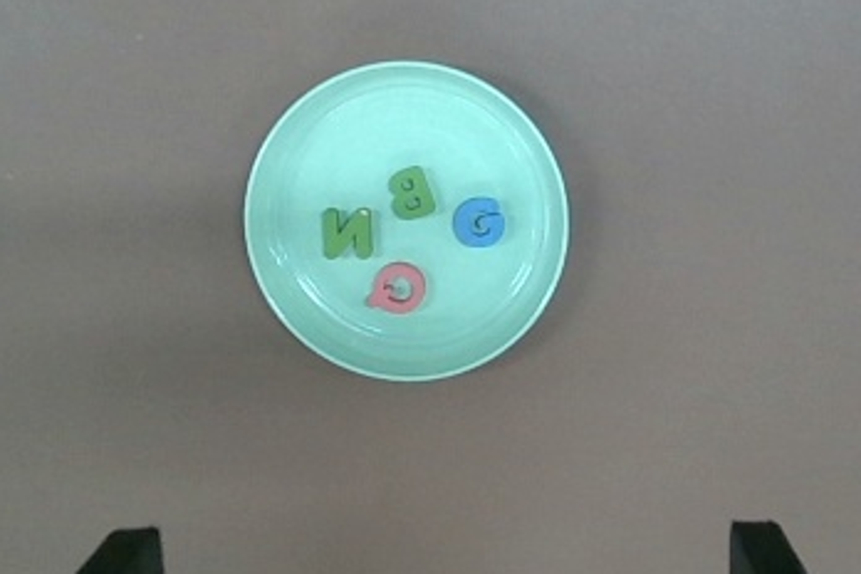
Let me know the depth of the green plate. Give it in centimetres.
Answer: Around 60.3 cm.
how wide the green plate is? Give it in centimetres.
Answer: Maybe 19.7 cm.
